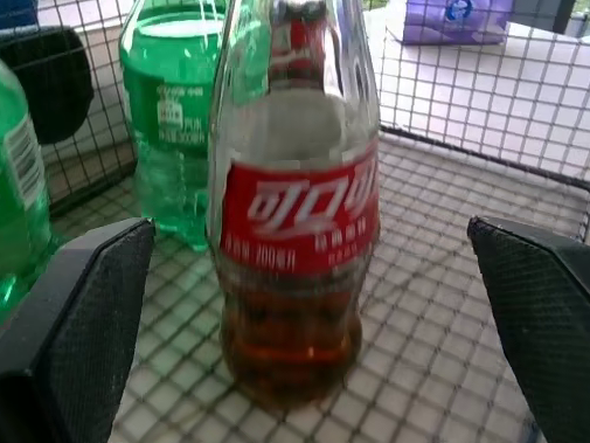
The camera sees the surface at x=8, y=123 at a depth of 14.3 cm.
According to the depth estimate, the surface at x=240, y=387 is 18.2 cm from the camera.
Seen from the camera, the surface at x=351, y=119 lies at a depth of 11.7 cm.
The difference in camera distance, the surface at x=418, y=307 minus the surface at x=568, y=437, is 14.7 cm.
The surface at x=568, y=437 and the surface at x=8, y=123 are 16.4 cm apart.
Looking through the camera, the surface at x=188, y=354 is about 19.3 cm away.
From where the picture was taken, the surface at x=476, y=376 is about 19.2 cm away.
